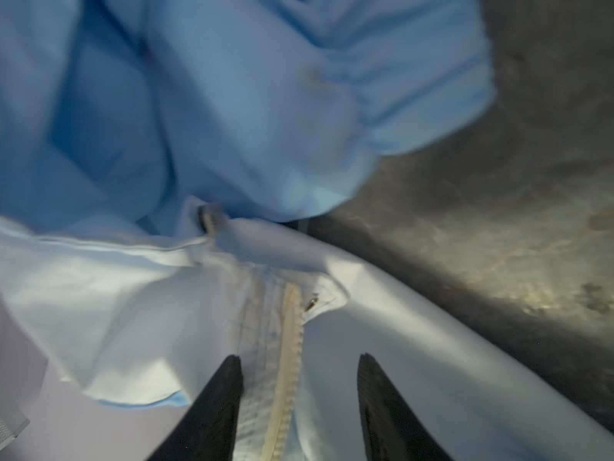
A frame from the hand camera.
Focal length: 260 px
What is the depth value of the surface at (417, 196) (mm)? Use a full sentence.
Along the camera's viewing axis, the surface at (417, 196) is 97 mm out.

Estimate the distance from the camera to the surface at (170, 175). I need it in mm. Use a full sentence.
The distance between the camera and the surface at (170, 175) comes out to 165 mm.

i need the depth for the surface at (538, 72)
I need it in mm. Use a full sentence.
The depth of the surface at (538, 72) is 65 mm.

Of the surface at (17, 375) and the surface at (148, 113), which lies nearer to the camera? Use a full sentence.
In the comparison between the surface at (17, 375) and the surface at (148, 113), the closer to the camera is the surface at (148, 113).

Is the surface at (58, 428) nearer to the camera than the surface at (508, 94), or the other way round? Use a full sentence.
Looking at the surface at (508, 94) and the surface at (58, 428), the camera sits closer to the surface at (508, 94).

